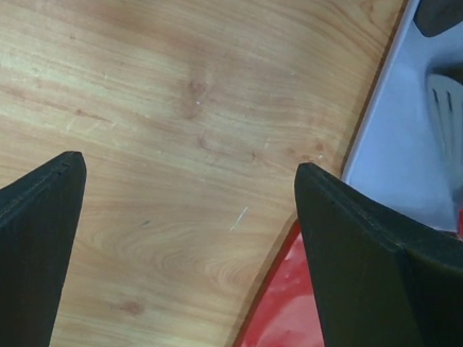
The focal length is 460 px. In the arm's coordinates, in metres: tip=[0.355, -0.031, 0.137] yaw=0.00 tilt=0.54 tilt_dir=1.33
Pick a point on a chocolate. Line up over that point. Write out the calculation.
Chocolate: at (442, 4)
Where the gripper would land: (161, 70)
Gap right in the picture ≈ 0.149 m
Gap up in the picture ≈ 0.041 m
Picture right, in the arm's axes = (cos(yaw), sin(yaw)) = (cos(0.00), sin(0.00)) = (1.000, 0.000)
Picture up, in the arm's axes = (-sin(yaw), cos(yaw)) = (0.000, 1.000)
Move = gap right * picture right + gap up * picture up = 0.149 * (1.000, 0.000) + 0.041 * (0.000, 1.000) = (0.149, 0.041) m
New position = tip + move = (0.355, -0.031) + (0.149, 0.041) = (0.504, 0.010) m
Distance to move = sqrt(0.149^2 + 0.041^2) = 0.155 m
Lined up before the move (within 0.02 m)? 0.155 >= 0.02, so no
